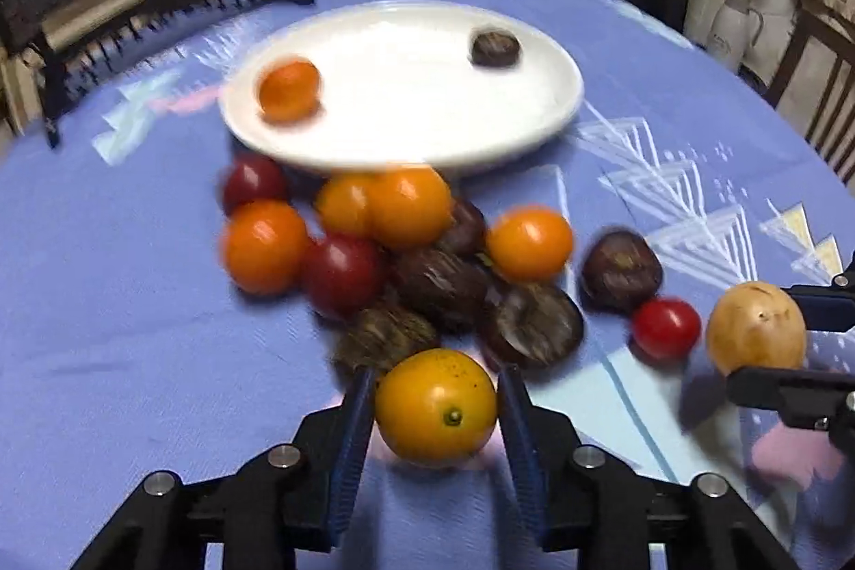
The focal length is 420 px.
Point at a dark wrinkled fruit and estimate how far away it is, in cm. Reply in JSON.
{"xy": [386, 338], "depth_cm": 15.1}
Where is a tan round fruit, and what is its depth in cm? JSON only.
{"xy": [757, 328], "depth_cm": 10.8}
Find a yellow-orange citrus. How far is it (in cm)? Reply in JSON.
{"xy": [436, 406], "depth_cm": 10.4}
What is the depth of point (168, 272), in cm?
19.9
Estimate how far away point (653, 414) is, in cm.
15.3
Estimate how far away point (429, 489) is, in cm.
13.9
